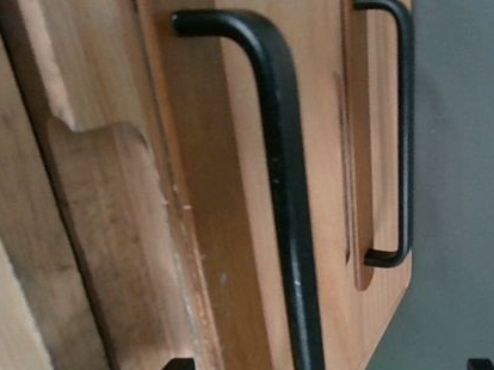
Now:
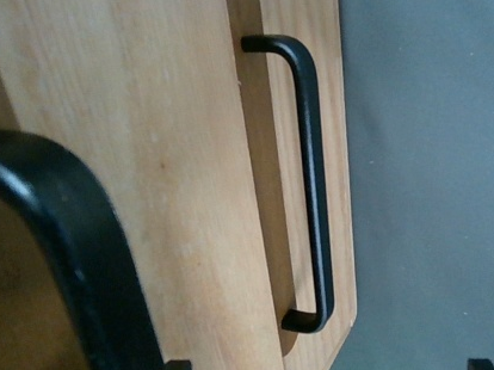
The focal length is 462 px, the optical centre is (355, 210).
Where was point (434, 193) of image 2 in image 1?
[491, 160]
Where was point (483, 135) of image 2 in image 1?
out of view
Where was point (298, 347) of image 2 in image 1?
[373, 287]
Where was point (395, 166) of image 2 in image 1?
[455, 134]
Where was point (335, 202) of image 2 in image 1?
hidden
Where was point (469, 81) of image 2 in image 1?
out of view
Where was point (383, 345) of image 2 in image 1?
[433, 309]
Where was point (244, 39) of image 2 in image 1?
out of view
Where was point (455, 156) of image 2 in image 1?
out of view
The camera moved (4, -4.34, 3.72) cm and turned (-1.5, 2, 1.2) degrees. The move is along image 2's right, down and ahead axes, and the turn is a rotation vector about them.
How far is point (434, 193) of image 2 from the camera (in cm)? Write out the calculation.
In image 1: (491, 160)
Lens distortion: small
Without the rotation = (491, 160) rotated by (1.5, -2, -1.2) degrees = (473, 146)
Parallax in y = 146 - 193 = -47 px
Pixels from centre = 146 - 210 = -64 px
Depth = (focal length * move down - pixels from centre * move ahead) / parallax = (462 * (-4.34) - (-64) * 3.72) / (-47) = (-2005.08 - (-238.08)) / (-47) = -1767 / (-47) = 37.6 cm
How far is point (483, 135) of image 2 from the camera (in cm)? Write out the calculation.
In image 1: out of view, so can't triangulate
Estimated depth: about 33.3 cm
